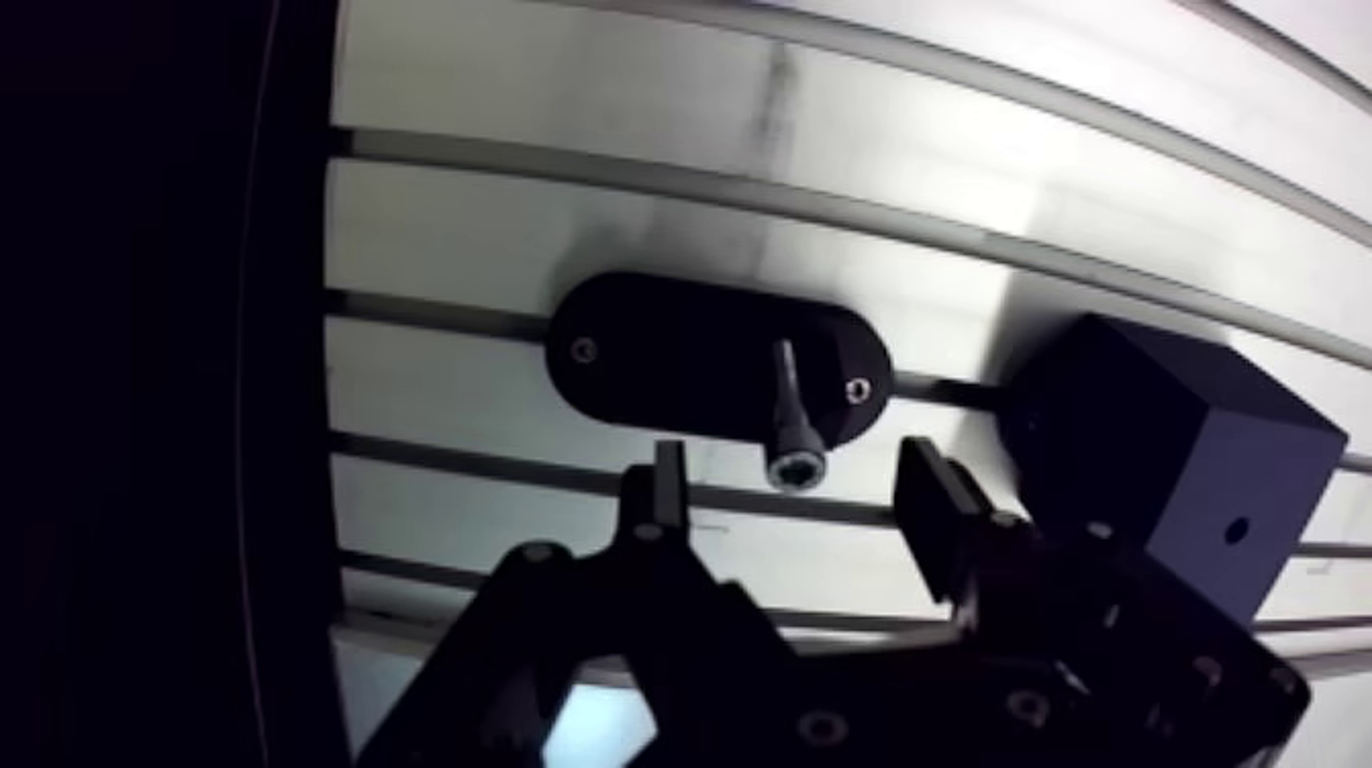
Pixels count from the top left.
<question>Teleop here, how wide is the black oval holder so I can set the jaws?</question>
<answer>0.043 m or so.</answer>
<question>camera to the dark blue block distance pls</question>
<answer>Roughly 0.179 m.</answer>
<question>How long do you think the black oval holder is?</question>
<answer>Somewhere around 0.105 m.</answer>
